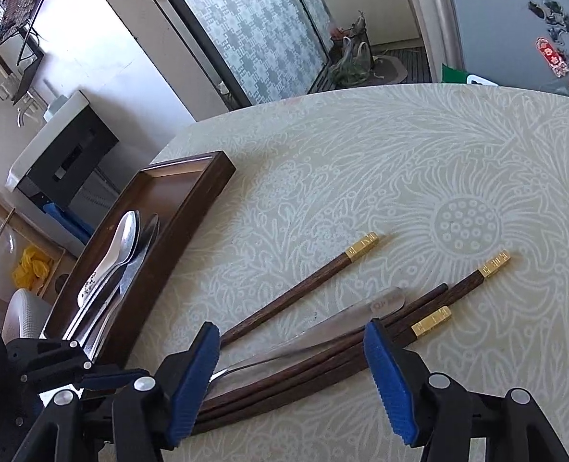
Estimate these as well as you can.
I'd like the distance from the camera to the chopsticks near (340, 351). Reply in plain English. The chopsticks near (340, 351) sits about 6in away.
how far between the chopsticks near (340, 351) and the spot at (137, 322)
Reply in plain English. It comes to 7in.
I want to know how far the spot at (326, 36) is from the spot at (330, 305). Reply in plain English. Somewhere around 74in.
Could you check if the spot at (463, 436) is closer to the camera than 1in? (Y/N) N.
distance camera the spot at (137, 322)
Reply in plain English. Around 9in.
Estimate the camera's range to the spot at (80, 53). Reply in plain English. Maybe 23in.
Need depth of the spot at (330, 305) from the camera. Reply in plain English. Approximately 7in.
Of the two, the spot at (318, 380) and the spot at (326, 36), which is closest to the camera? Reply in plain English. The spot at (318, 380) is in front.
